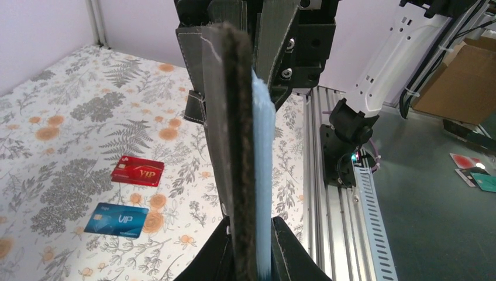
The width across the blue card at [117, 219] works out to fifty-one millimetres.
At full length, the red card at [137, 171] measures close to eighty-seven millimetres.
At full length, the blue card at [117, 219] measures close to eighty-five millimetres.
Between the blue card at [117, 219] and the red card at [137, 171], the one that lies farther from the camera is the red card.
